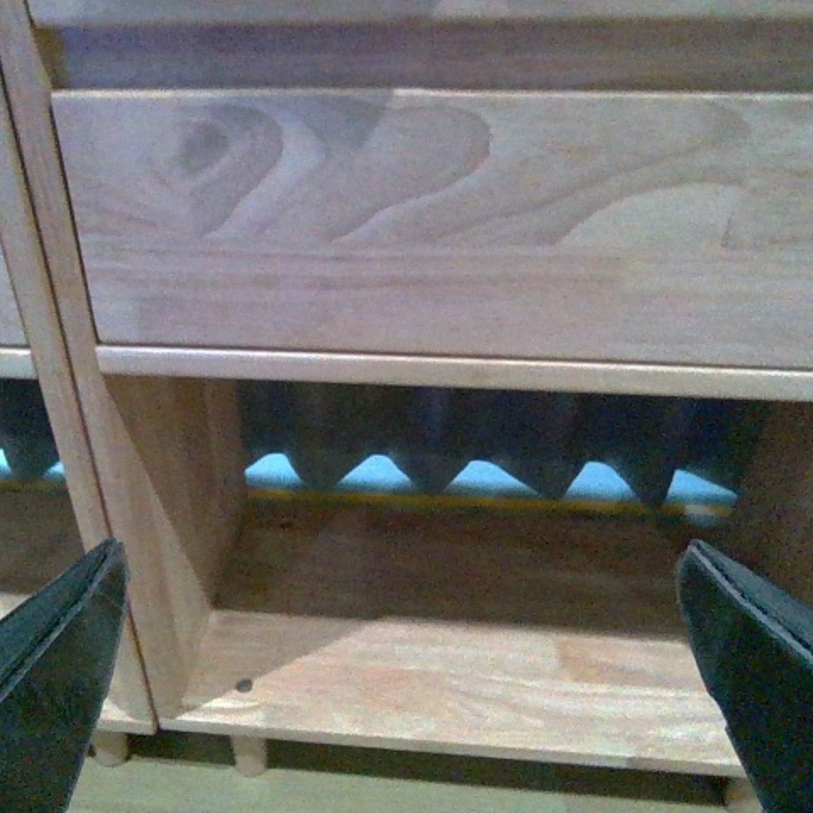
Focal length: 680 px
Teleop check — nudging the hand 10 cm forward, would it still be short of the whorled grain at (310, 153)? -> Yes.
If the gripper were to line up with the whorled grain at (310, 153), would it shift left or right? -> left
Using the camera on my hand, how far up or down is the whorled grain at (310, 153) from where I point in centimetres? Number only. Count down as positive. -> -1.8
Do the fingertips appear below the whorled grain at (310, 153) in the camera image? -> Yes.
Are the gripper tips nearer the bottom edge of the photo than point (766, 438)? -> Yes.
